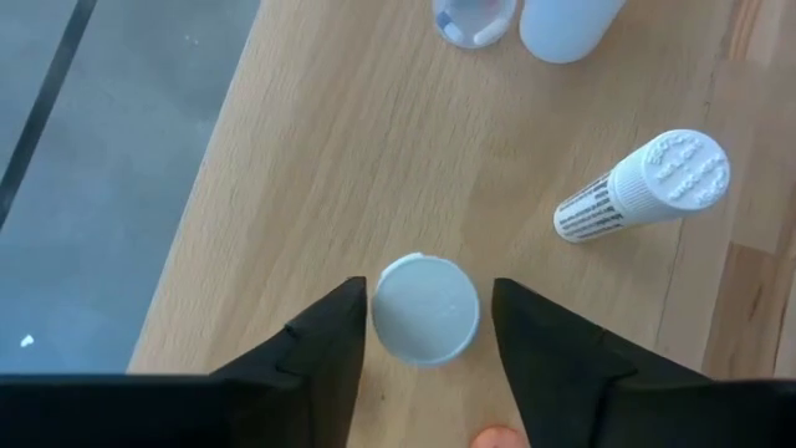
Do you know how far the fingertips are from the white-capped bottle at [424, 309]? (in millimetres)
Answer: 15
